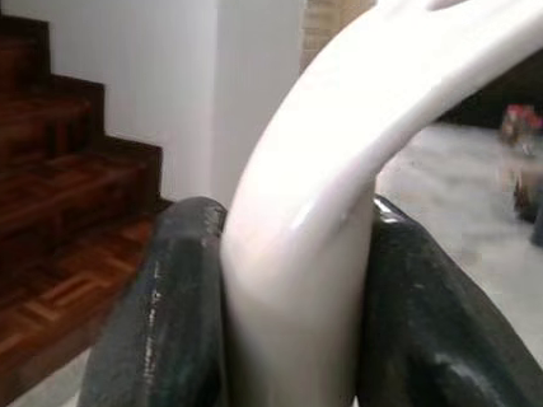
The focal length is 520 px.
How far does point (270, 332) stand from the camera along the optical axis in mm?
67

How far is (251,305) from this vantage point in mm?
66

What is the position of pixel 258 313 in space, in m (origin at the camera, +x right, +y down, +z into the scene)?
(-0.002, 0.014, 0.066)

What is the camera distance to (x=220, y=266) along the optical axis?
0.237ft

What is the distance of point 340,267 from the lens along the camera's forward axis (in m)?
0.064

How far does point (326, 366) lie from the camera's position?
6.9 cm

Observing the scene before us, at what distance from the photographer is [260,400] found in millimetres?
70

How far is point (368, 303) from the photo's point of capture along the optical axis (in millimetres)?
68

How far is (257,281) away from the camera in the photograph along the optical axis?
0.065m

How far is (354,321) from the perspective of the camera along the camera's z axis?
6.8 cm
